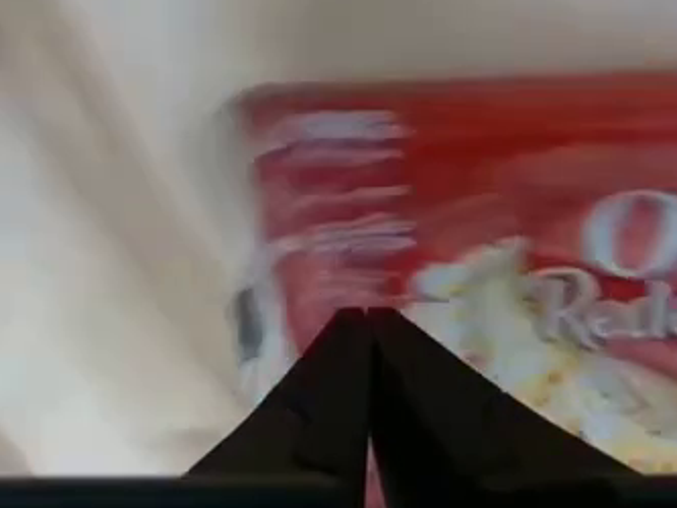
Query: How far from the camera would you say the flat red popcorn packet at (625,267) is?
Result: Somewhere near 11.4 cm.
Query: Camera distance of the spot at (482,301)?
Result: Depth: 12.0 cm.
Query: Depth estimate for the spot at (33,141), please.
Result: Its depth is about 13.0 cm.
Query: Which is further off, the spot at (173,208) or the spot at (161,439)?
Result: The spot at (161,439) is further away.
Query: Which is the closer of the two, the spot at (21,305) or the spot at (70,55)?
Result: I'd say the spot at (70,55).
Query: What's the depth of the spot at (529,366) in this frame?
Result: About 12.4 cm.
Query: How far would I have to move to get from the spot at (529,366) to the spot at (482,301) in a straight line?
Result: roughly 1.6 cm
